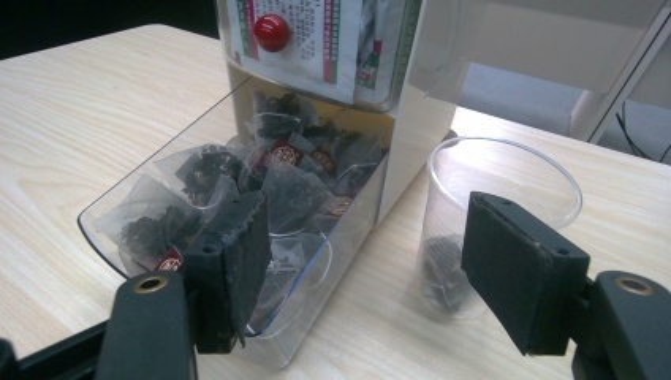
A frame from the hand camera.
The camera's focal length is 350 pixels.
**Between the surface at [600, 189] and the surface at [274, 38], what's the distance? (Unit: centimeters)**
About 31.7 centimeters.

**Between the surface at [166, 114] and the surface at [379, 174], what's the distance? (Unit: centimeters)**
About 27.7 centimeters.

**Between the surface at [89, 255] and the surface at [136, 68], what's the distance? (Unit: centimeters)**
About 31.9 centimeters.

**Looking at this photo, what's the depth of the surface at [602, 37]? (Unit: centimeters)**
About 114.3 centimeters.

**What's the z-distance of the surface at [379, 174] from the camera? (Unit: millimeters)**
About 198 millimeters.

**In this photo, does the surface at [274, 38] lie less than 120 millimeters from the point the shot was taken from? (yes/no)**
No.

